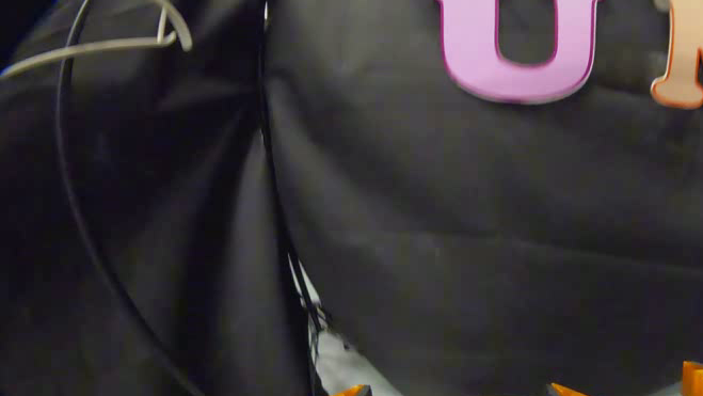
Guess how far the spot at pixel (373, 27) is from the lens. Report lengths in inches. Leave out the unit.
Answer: 20.2
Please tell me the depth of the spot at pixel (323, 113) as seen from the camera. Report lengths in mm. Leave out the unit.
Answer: 587
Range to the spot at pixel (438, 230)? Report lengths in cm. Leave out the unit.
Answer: 53.4
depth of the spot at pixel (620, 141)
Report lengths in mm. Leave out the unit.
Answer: 370
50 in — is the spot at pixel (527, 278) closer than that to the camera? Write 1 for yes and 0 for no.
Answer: 1
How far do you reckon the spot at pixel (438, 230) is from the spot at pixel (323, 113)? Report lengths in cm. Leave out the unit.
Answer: 30.3
